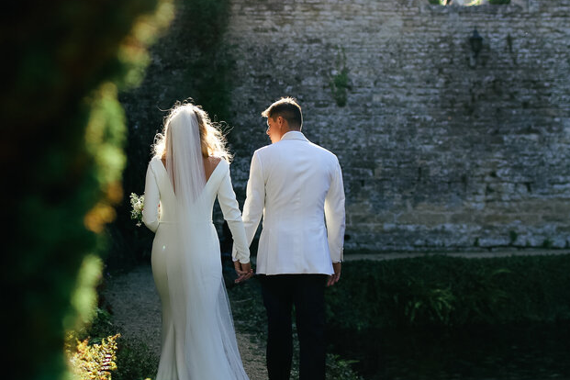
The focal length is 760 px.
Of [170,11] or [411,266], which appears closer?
[170,11]

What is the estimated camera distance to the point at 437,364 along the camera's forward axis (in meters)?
7.74

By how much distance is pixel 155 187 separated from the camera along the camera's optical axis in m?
4.80

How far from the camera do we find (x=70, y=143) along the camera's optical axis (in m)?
1.27

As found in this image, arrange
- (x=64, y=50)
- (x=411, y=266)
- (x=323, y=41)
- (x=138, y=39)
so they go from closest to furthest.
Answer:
(x=64, y=50) < (x=138, y=39) < (x=411, y=266) < (x=323, y=41)

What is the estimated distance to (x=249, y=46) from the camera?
11949 mm

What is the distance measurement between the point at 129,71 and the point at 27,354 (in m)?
0.55

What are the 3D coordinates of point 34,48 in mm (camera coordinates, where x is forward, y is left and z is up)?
(1095, 376, 213)

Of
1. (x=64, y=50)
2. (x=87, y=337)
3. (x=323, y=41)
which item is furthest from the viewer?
(x=323, y=41)

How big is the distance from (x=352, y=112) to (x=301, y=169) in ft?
24.0

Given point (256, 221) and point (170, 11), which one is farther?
point (256, 221)

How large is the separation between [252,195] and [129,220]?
19.8ft

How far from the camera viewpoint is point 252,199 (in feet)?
17.5

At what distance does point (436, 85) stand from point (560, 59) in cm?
207

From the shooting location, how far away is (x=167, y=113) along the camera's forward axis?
38.3 feet

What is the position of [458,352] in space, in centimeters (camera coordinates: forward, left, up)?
(825, -175, -165)

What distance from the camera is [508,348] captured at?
8507 millimetres

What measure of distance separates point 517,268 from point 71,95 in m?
9.50

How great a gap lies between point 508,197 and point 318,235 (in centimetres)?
833

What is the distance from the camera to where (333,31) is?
12126 millimetres

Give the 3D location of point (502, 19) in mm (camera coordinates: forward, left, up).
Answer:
(12599, -3463, 2756)

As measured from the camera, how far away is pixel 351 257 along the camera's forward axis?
10895 millimetres
